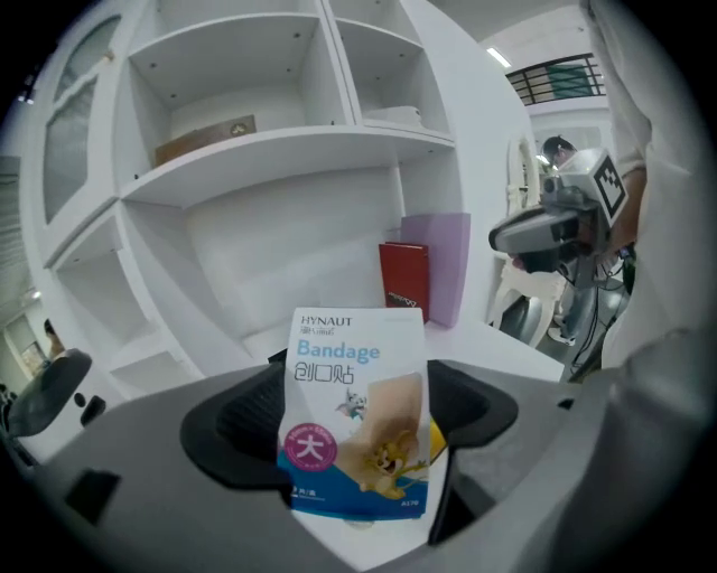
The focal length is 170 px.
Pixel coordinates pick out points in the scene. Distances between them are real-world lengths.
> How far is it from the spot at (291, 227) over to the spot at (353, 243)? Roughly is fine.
21 cm
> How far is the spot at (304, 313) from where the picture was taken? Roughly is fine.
9 cm
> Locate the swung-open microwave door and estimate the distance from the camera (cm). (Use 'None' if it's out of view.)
None
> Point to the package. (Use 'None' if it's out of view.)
(360, 409)
